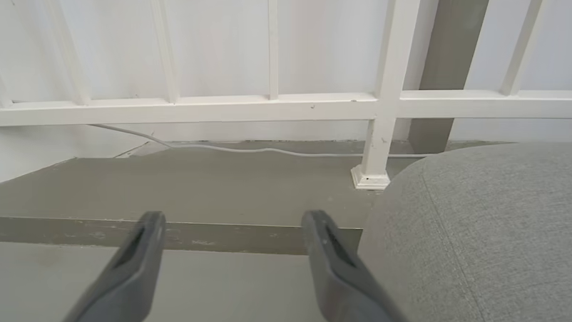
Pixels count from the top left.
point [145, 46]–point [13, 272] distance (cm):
59
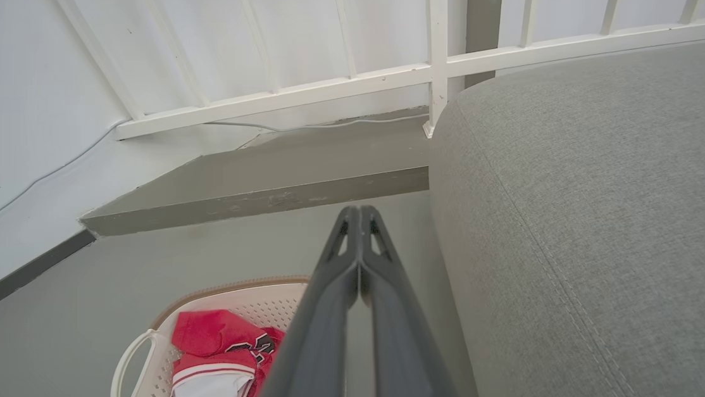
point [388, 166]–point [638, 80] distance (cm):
48
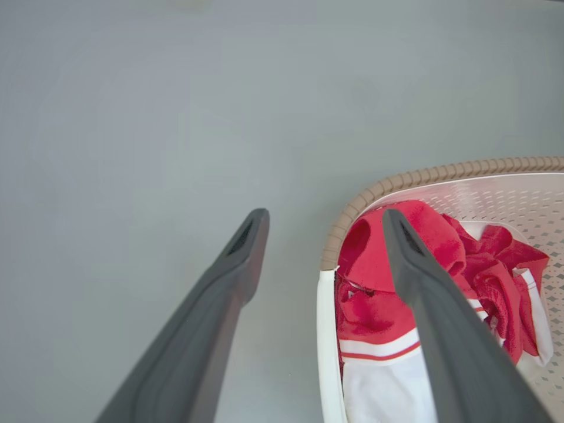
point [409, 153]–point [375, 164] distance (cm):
4
